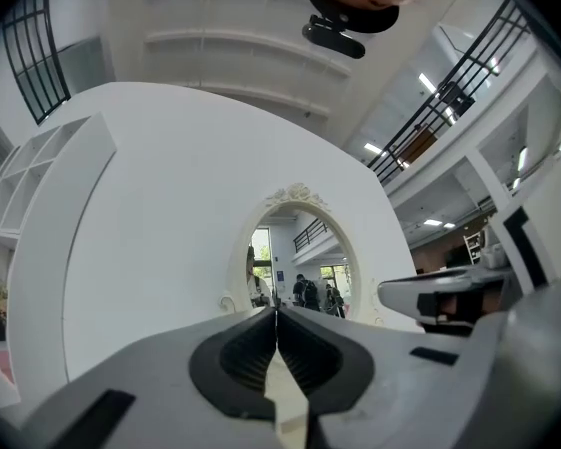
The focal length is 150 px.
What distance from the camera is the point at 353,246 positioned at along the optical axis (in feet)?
2.048

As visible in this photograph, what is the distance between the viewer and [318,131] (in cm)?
445.5

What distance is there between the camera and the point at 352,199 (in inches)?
32.70

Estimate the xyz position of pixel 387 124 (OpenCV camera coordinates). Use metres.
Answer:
(3.345, -3.137, 3.684)

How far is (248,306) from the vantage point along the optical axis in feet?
1.315

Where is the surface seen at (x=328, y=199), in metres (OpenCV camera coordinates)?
(0.233, -0.122, 0.711)

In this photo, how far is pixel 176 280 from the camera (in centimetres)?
41.0

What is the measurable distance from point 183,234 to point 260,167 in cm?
47.6

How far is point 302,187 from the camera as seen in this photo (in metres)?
0.657

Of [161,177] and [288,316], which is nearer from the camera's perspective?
[288,316]

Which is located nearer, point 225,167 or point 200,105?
point 225,167

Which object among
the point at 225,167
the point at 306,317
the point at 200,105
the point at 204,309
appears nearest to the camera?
the point at 306,317

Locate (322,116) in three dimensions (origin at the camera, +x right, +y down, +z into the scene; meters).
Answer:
(1.331, -3.383, 4.091)

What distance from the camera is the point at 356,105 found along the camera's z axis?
3.500m

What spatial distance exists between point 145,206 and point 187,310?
43.4cm

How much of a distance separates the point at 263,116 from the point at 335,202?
0.877 meters

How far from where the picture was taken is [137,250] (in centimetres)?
39.9

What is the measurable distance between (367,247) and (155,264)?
901 millimetres

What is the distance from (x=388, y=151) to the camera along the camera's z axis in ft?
8.954

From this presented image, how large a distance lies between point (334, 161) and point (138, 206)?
3.766 ft

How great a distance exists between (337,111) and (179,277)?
18.212ft

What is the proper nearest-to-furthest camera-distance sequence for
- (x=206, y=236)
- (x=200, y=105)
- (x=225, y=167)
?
(x=206, y=236) → (x=225, y=167) → (x=200, y=105)

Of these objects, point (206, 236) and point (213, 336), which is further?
point (206, 236)
